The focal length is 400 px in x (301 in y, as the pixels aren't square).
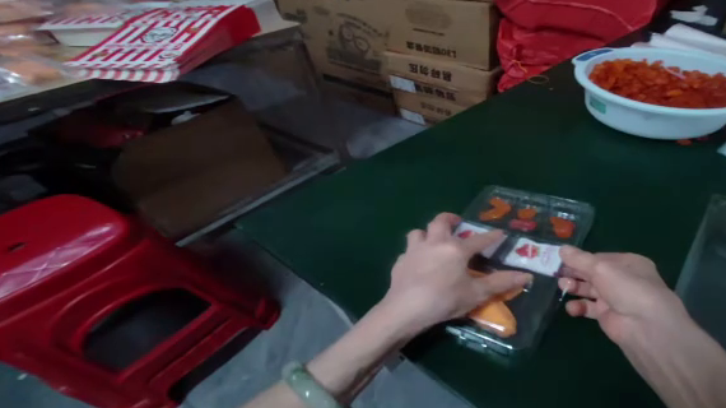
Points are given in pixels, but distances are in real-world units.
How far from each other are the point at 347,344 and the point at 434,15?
1416mm

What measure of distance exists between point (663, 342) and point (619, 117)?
15.75 inches

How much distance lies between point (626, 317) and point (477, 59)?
1.328 metres

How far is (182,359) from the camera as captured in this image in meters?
1.074

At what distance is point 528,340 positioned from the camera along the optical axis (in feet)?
1.028

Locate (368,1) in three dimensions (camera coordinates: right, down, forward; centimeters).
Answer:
(1.0, -104.3, 149.4)

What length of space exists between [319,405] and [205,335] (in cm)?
88.0

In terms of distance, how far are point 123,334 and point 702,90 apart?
1541 millimetres

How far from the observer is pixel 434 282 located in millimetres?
294

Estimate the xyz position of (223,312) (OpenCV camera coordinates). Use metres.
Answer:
(-0.289, 0.315, 1.079)

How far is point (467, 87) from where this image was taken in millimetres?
1398

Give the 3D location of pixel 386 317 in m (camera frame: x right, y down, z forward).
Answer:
(0.019, 0.100, 0.286)

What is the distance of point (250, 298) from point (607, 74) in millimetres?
1080

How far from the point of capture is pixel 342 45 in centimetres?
179.4

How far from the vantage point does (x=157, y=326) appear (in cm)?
138.7

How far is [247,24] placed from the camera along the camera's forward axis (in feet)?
3.302

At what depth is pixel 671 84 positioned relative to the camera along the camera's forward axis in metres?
0.480

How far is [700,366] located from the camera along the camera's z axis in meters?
0.194
